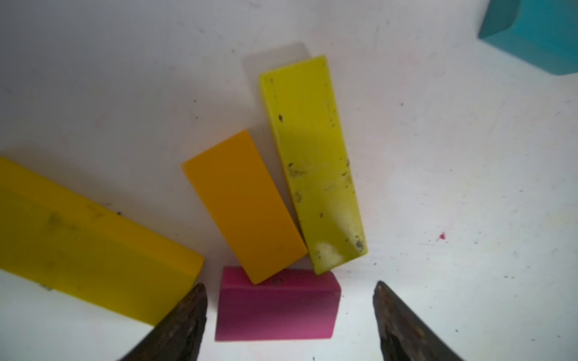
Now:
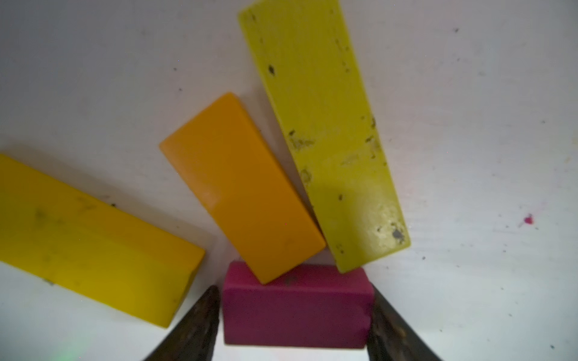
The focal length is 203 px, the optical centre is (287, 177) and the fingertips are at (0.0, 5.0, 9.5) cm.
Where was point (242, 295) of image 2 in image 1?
[236, 294]
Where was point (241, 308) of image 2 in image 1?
[234, 306]
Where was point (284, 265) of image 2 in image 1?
[273, 268]
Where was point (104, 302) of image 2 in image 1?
[104, 305]
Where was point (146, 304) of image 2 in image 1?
[148, 307]
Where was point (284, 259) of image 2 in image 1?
[274, 263]
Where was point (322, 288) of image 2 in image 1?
[302, 286]
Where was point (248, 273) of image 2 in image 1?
[243, 275]
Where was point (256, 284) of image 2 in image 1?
[249, 284]
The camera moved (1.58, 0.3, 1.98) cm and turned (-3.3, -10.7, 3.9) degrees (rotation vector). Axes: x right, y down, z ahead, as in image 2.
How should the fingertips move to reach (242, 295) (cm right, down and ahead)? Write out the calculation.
Same point in image 1: (236, 294)
Lens distortion: small
With the camera's turn undone = (236, 294) rotated by (3.3, 10.7, -3.9) degrees = (283, 278)
Disparity in x = 283 - 242 = 41 px
Pixels from centre = 283 - 287 = -4 px
Depth = (focal length * move right - pixels from centre * move ahead) / disparity = (203 * 1.58 - (-4) * 1.98) / 41 = (320.74 - (-7.92)) / 41 = 328.66 / 41 = 8.0 cm
Right of the camera ~ -1.8 cm
Down from the camera ~ 4.4 cm
Offset = (right, down, depth) - fingertips = (-1.8, 4.4, 8.0) - (0.0, 5.0, 9.5) = (-1.8, -0.6, -1.5) cm
Would closing now pinch that exact spot? maybe
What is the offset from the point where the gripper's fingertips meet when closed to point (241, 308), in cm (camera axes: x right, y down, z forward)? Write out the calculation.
Same point in image 1: (234, 306)
Lens distortion: small
With the camera's turn undone = (234, 306) rotated by (3.3, 10.7, -3.9) degrees = (282, 289)
Disparity in x = 282 - 241 = 41 px
Pixels from centre = 282 - 287 = -5 px
Depth = (focal length * move right - pixels from centre * move ahead) / disparity = (203 * 1.58 - (-5) * 1.98) / 41 = (320.74 - (-9.9)) / 41 = 330.64 / 41 = 8.1 cm
Right of the camera ~ -1.9 cm
Down from the camera ~ 4.9 cm
Offset = (right, down, depth) - fingertips = (-1.9, 4.9, 8.1) - (0.0, 5.0, 9.5) = (-1.9, -0.1, -1.4) cm
Would closing now pinch that exact spot? yes
